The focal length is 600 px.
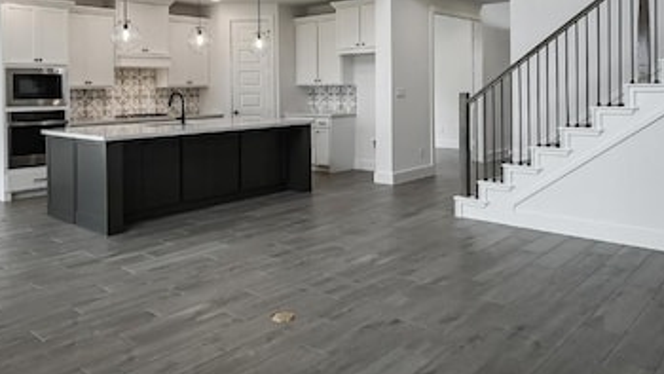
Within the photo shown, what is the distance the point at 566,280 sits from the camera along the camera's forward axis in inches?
165

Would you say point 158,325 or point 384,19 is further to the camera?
point 384,19

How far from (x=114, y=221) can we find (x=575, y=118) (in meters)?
4.69

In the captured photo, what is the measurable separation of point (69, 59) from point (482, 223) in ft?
18.2

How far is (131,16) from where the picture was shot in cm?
833

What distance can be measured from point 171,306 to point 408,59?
5694 mm

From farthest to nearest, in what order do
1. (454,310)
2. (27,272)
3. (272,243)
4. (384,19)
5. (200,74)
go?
1. (200,74)
2. (384,19)
3. (272,243)
4. (27,272)
5. (454,310)

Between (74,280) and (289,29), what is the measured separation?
6.76 metres

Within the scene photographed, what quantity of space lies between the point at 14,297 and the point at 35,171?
402 centimetres

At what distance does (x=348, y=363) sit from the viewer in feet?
9.51

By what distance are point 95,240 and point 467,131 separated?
3.65 metres

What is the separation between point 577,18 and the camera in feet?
17.6

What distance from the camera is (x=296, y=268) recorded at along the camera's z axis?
4389 millimetres

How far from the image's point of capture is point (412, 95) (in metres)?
8.49

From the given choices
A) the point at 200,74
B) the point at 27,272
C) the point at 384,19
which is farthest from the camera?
the point at 200,74

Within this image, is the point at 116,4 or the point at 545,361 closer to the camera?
the point at 545,361

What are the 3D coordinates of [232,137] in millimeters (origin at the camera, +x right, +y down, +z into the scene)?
(-1160, -574, 6859)

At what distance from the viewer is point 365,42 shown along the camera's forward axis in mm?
8971

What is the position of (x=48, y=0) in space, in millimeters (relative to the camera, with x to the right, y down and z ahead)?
(-3521, -2305, 7128)

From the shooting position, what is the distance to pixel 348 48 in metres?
9.18

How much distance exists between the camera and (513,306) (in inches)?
145

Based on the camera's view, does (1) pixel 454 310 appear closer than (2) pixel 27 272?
Yes

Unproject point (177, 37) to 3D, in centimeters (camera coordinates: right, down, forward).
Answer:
(-240, -232, 904)
